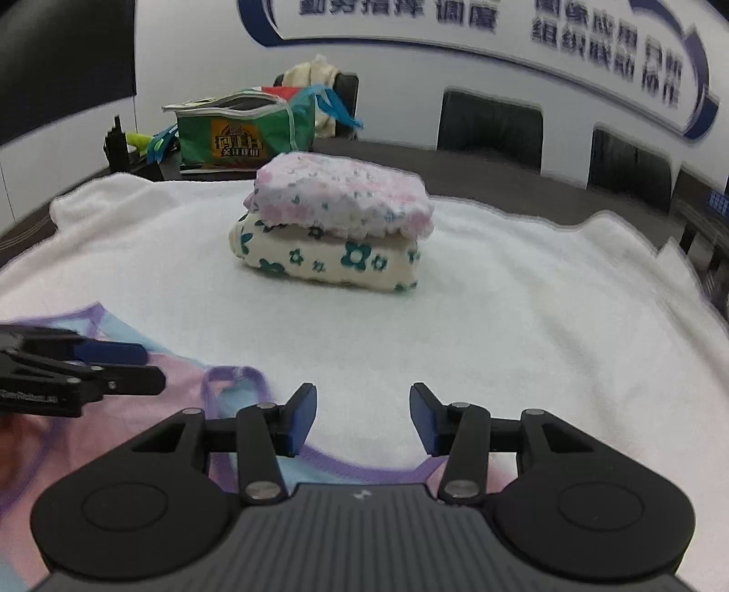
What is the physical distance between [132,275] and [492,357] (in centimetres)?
37.5

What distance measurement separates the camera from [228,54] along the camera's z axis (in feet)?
6.413

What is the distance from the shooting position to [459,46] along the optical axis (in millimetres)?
1741

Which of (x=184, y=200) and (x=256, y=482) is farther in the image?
(x=184, y=200)

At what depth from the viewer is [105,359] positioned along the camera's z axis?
19.4 cm

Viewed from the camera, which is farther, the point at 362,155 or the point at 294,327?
the point at 362,155

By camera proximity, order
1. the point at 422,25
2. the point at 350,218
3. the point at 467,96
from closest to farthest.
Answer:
the point at 350,218 → the point at 467,96 → the point at 422,25

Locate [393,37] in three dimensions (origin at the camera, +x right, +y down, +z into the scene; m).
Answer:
(0.202, -1.869, 1.787)

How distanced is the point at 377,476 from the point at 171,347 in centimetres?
18.8

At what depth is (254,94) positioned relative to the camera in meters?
0.523

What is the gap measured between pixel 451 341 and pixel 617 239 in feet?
1.181

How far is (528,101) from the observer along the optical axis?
1871mm

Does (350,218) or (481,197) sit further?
(481,197)

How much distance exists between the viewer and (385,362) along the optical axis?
0.250 meters

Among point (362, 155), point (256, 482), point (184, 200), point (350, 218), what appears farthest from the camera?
point (362, 155)

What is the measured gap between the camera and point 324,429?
203mm

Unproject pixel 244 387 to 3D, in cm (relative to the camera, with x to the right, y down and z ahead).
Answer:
(-7.9, 5.3, 21.3)

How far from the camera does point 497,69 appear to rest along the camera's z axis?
1785 mm

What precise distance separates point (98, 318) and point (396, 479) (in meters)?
0.298

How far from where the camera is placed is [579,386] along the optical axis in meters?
0.233

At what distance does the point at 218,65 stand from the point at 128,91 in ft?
2.514

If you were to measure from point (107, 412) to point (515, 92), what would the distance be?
2.622 meters

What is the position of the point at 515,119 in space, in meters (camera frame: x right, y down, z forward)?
(0.675, -0.841, 1.232)
